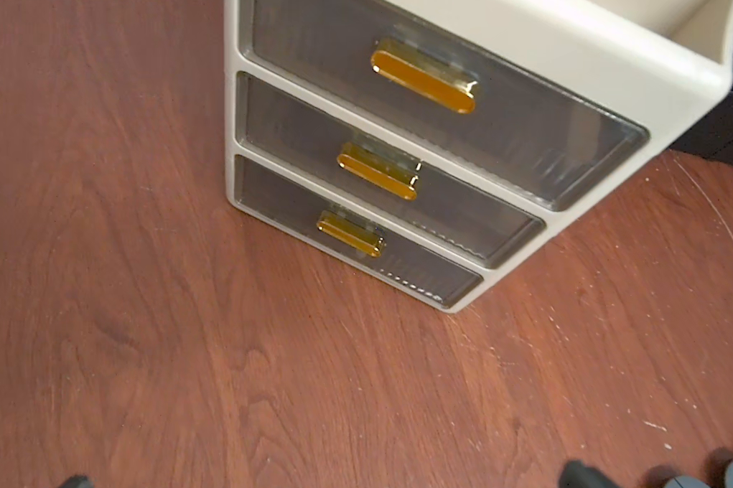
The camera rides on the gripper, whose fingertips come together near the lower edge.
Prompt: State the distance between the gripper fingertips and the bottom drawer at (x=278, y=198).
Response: 268 mm.

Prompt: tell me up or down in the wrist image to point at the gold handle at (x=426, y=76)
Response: Up.

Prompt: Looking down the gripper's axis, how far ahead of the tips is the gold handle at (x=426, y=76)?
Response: 156 mm.

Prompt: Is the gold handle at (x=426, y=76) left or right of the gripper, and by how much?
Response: Right 40 mm.

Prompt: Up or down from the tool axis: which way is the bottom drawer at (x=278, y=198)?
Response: Down.

